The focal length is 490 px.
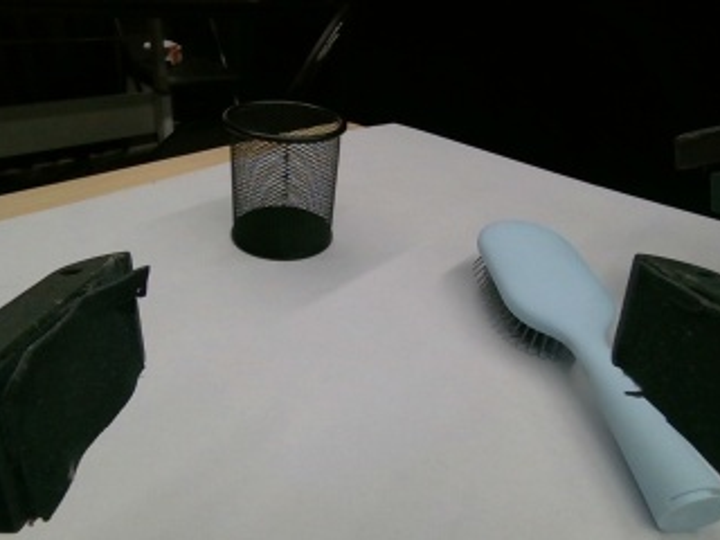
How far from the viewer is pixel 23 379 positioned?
5.8cm

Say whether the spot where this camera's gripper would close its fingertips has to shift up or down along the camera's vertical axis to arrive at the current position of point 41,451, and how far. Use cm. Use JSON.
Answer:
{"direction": "down", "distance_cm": 2.2}

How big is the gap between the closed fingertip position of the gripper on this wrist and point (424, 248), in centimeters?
30.8

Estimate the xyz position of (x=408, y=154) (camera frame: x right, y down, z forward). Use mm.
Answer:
(61, -147, 622)

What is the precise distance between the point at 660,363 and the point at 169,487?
0.198 metres

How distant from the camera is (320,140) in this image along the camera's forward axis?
1.080 feet

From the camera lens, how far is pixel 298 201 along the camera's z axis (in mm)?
350

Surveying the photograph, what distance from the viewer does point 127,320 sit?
0.082 metres

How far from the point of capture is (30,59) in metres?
1.691

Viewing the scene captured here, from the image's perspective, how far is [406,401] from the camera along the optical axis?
267mm

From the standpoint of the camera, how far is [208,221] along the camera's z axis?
41.6 centimetres

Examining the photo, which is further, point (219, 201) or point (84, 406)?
point (219, 201)

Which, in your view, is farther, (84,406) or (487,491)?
(487,491)

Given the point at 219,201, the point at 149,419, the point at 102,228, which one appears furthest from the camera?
the point at 219,201

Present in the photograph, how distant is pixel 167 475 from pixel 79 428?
0.164 m

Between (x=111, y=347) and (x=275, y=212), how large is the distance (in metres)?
0.281

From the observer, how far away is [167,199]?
0.443m

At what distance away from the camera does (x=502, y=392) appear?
0.281m

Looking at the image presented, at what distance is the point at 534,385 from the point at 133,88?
85.34 inches

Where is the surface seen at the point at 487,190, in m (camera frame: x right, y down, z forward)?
(0.140, -0.089, 0.545)

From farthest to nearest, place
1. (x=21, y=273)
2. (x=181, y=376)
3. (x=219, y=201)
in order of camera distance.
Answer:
(x=219, y=201)
(x=21, y=273)
(x=181, y=376)

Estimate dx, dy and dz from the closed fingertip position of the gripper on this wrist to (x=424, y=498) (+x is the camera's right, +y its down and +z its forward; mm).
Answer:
(22, 100, 107)

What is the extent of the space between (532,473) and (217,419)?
156 mm

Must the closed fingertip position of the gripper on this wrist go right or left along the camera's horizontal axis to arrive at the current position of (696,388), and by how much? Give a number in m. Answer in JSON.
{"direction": "right", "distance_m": 0.047}

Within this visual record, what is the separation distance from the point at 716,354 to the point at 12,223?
452 mm

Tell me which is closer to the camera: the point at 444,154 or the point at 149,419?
the point at 149,419

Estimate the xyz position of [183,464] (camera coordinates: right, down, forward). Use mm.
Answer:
(-80, 88, 218)
